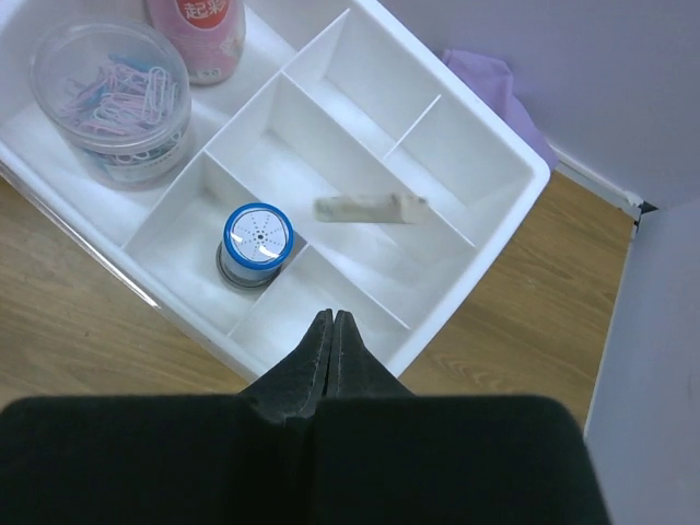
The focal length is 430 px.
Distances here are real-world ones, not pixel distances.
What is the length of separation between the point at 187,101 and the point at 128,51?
33 millimetres

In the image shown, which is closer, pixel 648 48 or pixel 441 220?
pixel 441 220

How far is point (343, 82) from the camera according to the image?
25.0 centimetres

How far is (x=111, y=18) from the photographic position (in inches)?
7.21

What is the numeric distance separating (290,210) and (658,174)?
0.545 m

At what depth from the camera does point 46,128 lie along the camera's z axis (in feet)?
0.697

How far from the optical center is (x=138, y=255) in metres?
0.206

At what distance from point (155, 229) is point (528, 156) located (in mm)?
190

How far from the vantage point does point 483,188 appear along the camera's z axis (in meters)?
0.241

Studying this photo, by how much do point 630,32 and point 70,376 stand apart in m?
0.612

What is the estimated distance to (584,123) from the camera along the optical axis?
52.9cm

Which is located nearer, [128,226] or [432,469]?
[432,469]

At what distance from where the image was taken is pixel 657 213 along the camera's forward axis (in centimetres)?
60.9

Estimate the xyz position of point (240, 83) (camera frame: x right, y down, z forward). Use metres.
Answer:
(-0.065, -0.104, 0.245)

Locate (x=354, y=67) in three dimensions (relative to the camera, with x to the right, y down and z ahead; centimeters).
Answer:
(0.1, -10.8, 23.4)

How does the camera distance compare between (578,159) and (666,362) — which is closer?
(666,362)

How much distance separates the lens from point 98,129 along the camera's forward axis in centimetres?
17.9
